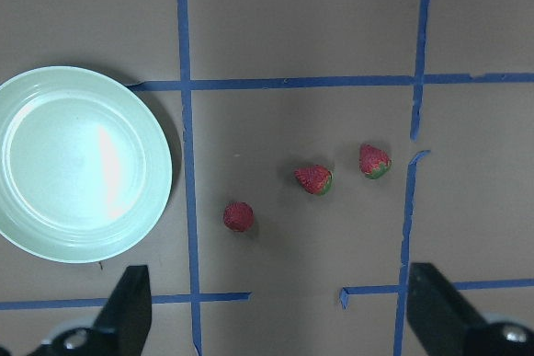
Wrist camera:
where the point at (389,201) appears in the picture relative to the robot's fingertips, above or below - above
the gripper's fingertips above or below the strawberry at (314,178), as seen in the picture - below
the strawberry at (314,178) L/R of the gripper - right
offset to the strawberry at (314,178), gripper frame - right: 2.0 inches / down: 1.0 inches / forward: 10.8 inches
